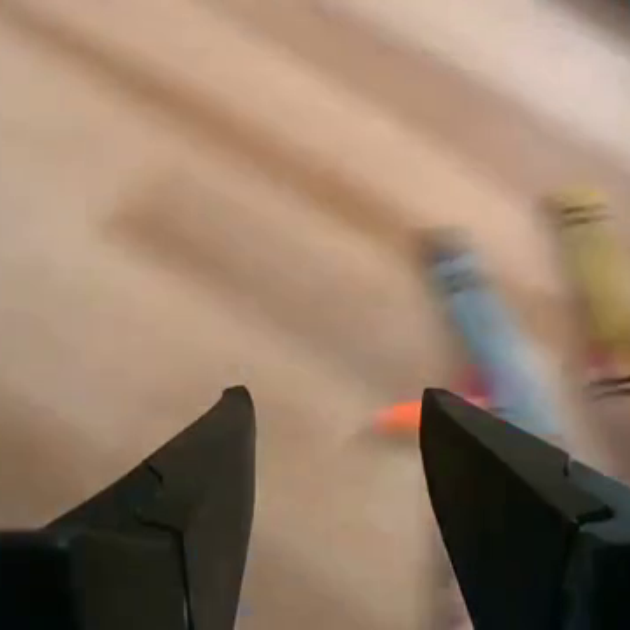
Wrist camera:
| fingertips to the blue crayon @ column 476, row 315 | 10 centimeters. |
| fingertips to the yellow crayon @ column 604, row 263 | 14 centimeters. |
